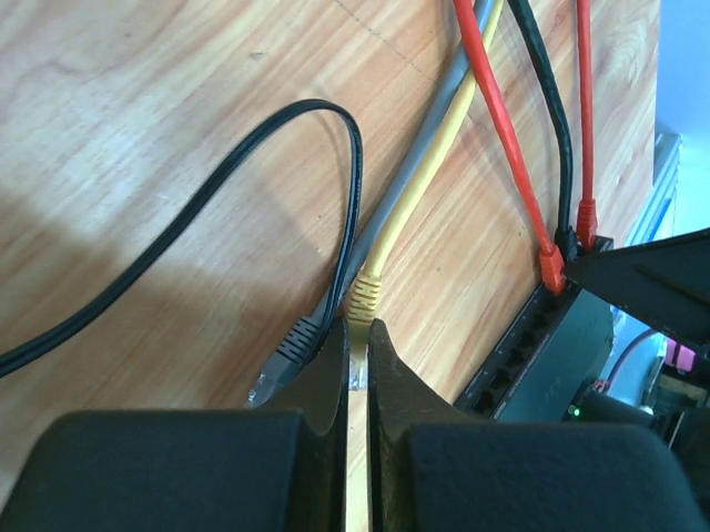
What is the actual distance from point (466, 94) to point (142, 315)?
13.1cm

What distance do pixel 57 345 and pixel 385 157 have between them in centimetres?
10.8

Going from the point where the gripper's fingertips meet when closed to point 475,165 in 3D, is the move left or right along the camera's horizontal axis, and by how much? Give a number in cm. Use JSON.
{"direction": "right", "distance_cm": 5.1}

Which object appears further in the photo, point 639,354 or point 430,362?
point 639,354

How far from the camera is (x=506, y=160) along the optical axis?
0.208 metres

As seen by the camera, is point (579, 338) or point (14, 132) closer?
point (14, 132)

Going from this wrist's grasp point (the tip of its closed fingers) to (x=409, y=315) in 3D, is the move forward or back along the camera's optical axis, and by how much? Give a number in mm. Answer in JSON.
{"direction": "forward", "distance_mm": 36}

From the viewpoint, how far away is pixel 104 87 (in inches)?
3.38

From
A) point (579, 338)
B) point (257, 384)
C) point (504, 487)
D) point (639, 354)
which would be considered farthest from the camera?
point (639, 354)

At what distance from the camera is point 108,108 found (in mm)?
87

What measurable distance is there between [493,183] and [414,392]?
0.144 metres

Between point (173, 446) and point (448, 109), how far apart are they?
0.502 feet

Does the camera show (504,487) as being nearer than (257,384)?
Yes

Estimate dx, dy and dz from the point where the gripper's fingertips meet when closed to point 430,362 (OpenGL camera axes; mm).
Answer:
(34, -25, -59)

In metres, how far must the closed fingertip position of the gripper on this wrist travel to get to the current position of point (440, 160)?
0.067

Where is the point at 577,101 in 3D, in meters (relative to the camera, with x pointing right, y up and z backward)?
(0.124, 0.097, -0.247)

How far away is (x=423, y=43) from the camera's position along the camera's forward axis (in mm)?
147

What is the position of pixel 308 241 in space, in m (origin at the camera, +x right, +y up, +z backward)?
(-0.017, 0.009, -0.134)

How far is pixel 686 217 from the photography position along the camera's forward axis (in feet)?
1.741

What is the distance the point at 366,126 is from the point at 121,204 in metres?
0.077

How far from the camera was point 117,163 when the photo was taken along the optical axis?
9.1cm

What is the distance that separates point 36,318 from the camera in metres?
0.088

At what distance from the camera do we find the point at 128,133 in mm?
91

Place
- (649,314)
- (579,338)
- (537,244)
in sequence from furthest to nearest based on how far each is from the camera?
1. (579,338)
2. (537,244)
3. (649,314)

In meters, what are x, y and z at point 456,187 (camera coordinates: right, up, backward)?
(0.040, 0.035, -0.184)

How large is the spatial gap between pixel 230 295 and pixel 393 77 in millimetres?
87

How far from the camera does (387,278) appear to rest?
167 mm
